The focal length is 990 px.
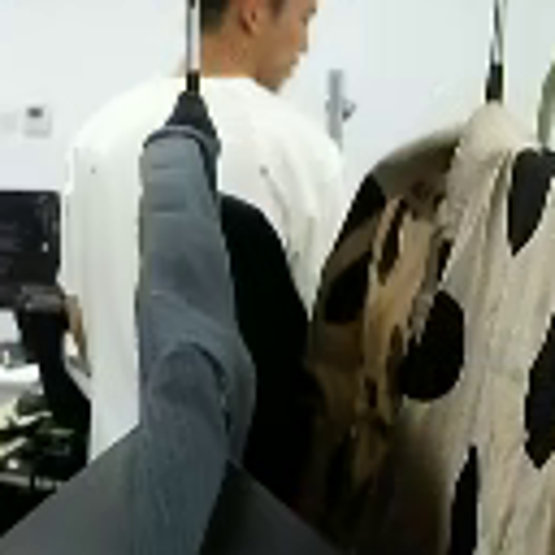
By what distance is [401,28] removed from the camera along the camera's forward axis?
8.818 feet

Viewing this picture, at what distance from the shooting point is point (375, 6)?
2.700 meters

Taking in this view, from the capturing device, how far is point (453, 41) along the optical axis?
265.7 cm

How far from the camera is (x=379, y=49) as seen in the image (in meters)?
2.701

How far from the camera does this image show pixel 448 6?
2657 millimetres

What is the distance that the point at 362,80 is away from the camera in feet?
8.893

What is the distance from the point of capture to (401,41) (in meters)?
2.688
